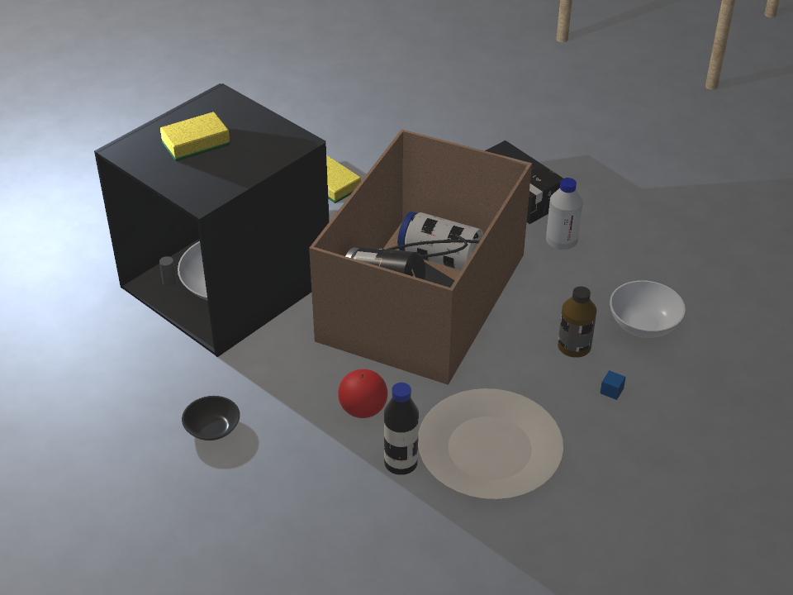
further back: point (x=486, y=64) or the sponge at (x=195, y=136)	point (x=486, y=64)
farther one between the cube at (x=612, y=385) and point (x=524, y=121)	point (x=524, y=121)
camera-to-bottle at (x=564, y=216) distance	2.43 metres
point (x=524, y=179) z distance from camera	2.30 metres
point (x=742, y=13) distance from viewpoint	3.15 metres
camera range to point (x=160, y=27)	3.09 metres
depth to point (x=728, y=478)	2.06 metres
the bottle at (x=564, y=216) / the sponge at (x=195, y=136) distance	0.72 metres
